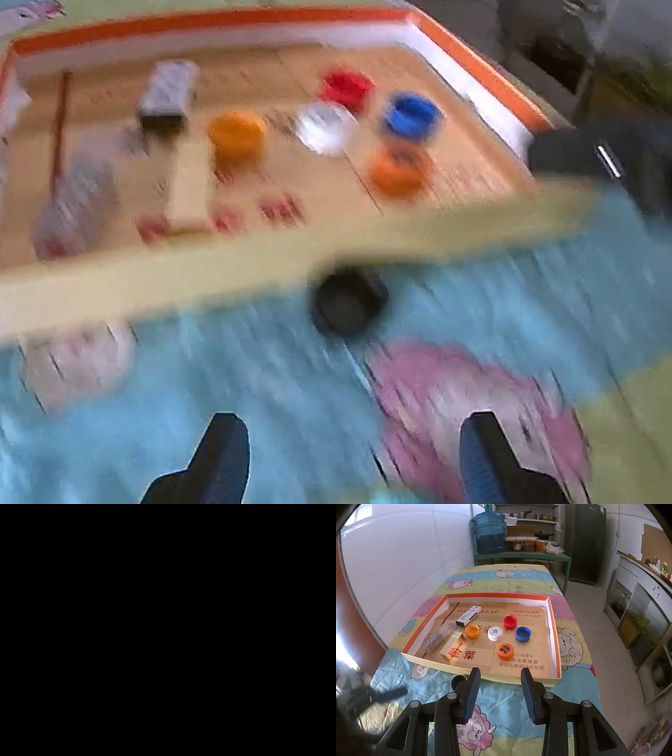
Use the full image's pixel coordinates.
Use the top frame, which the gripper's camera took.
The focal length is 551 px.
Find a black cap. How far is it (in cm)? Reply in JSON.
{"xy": [349, 300], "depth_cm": 20.0}
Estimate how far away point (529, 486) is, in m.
0.090
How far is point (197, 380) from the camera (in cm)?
17.9
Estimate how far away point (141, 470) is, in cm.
15.4
